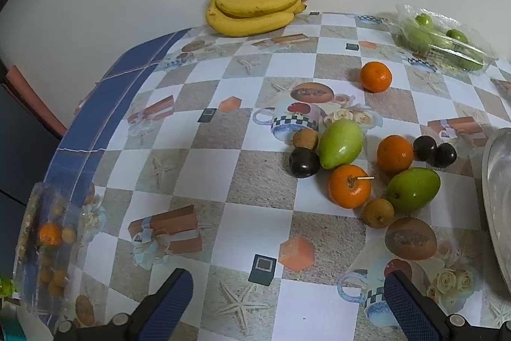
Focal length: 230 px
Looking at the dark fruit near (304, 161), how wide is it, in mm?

It's about 28 millimetres across.

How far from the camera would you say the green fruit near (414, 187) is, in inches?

Close to 6.7 inches.

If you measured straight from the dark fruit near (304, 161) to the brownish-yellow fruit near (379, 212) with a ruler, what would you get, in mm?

My estimate is 79 millimetres.

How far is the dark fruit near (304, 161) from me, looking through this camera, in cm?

Estimated at 20.3 centimetres.

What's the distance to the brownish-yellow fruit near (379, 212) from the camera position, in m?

I'd say 0.177 metres.

